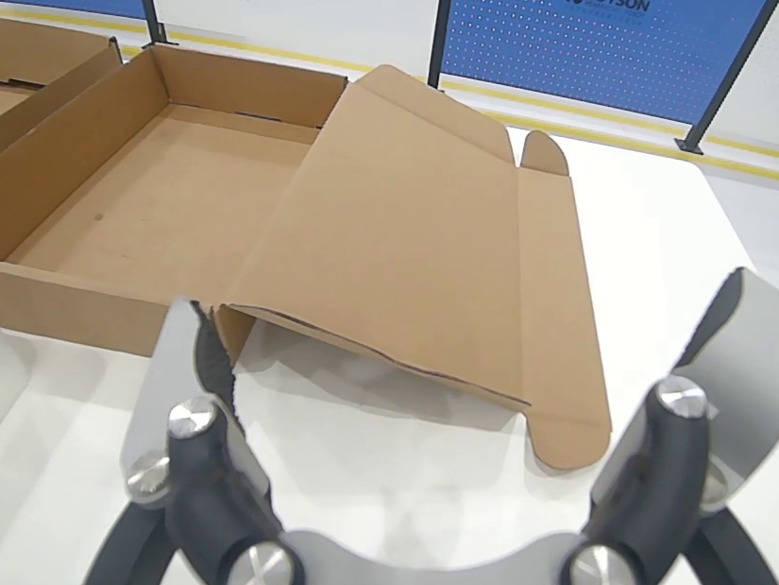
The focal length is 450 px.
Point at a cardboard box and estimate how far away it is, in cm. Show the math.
Pixel: (393, 233)
Edges: (9, 148), (589, 297)
Apparent size = sqrt((589 - 9)**2 + (297 - 148)**2) = 599 px
Physical size ~ 48.1 cm
Distance = focal length * physical size / apparent size = 450 * 48.1 / 599 = 36.1 cm
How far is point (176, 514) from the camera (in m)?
0.07
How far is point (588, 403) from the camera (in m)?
0.32
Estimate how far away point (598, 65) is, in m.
2.31
